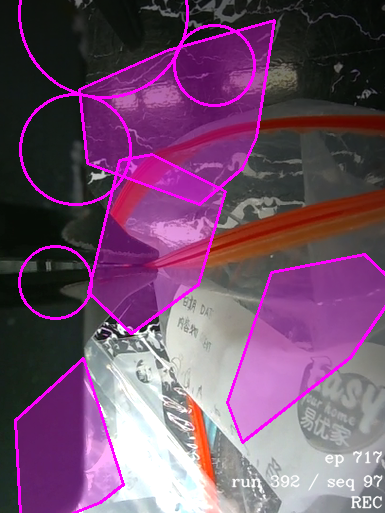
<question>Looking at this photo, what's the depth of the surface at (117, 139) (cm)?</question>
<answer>~35.2 centimeters</answer>
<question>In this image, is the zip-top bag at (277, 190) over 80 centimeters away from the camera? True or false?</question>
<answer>false</answer>
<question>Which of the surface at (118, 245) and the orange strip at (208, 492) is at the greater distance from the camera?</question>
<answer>the orange strip at (208, 492)</answer>
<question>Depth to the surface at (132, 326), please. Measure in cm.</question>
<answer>~36.7 centimeters</answer>
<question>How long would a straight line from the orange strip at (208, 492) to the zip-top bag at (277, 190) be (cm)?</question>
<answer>~27.8 centimeters</answer>
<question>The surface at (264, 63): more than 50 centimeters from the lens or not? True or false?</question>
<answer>false</answer>
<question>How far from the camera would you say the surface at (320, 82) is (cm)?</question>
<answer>~29.2 centimeters</answer>
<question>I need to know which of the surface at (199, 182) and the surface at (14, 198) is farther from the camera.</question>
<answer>the surface at (199, 182)</answer>
